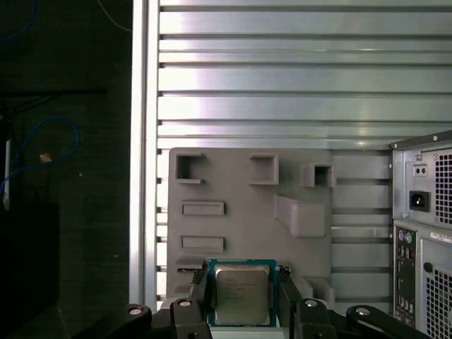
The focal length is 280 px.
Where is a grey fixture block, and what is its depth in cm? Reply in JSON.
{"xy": [304, 218], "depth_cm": 23.2}
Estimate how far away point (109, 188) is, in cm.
122.4
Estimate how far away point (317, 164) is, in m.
0.333
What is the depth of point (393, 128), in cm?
37.8
